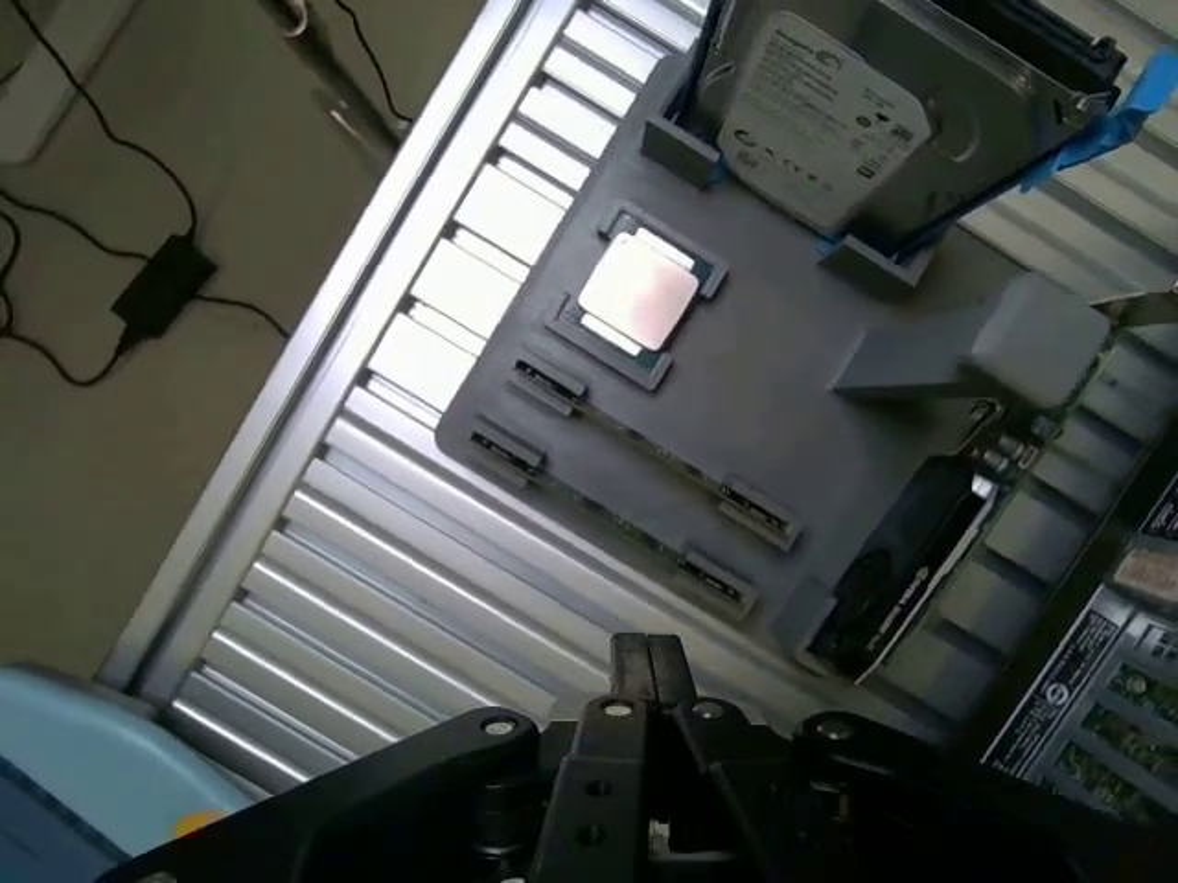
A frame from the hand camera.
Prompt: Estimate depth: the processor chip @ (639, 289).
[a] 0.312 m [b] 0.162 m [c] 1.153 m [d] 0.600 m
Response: a

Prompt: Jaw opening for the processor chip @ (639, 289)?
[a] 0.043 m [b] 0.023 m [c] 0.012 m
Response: a

